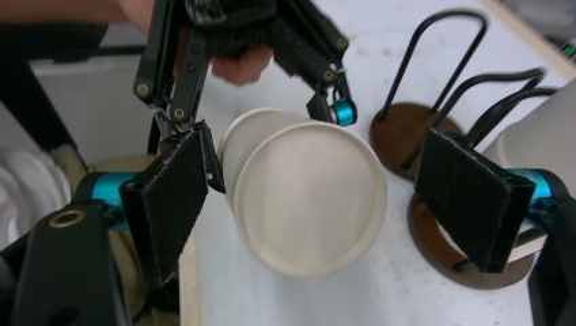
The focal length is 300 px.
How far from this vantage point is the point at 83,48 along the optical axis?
12.52 inches

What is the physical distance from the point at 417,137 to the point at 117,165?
0.382 metres

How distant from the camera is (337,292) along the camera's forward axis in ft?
0.772

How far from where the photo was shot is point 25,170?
1.044 ft

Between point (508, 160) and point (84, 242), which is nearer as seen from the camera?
point (84, 242)

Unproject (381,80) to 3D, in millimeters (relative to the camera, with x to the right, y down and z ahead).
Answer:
(123, -108, 385)

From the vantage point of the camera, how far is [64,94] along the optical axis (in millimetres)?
1097

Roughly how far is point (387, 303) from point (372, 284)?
17 millimetres

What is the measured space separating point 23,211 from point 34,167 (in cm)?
6.7

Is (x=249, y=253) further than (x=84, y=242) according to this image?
Yes

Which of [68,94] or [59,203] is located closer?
[59,203]

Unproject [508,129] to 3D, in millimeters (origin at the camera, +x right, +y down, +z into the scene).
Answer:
(147, -23, 194)

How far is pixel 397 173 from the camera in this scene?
0.296 meters

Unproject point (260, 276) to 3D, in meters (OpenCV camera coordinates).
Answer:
(-0.022, 0.092, 0.240)

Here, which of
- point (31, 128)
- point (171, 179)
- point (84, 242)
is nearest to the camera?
point (84, 242)

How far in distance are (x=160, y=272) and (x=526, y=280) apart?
0.298 meters

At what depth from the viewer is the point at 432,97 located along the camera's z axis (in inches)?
14.63

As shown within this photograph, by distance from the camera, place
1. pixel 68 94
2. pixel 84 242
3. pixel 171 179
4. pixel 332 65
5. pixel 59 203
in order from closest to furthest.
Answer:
pixel 84 242 → pixel 171 179 → pixel 332 65 → pixel 59 203 → pixel 68 94

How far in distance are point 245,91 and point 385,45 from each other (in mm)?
223

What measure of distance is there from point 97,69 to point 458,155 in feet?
4.662

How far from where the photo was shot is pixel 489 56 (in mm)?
430

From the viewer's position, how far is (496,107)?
182 mm

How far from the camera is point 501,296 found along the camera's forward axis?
23.8 cm
